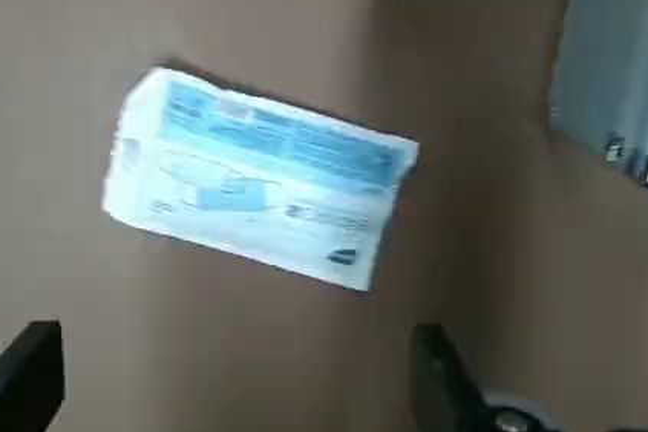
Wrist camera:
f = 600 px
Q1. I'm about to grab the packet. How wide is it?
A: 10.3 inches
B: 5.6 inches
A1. B

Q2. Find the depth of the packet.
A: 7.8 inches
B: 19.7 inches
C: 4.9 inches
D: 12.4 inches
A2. B

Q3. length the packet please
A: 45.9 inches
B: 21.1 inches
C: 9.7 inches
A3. C

